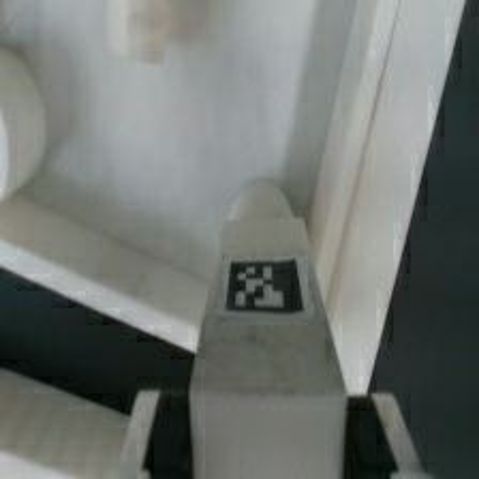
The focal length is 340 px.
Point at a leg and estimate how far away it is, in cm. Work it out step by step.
Location: (268, 321)
Edges: (202, 330), (328, 330)
Size in pixels = 328 − 202 = 126 px
Real size ≈ 2.8 cm
Depth = focal length × real size ÷ size in pixels = 340 × 2.8 ÷ 126 = 7.6 cm
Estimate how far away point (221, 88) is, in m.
0.142
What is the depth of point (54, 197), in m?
0.153
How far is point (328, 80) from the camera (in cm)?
14.1
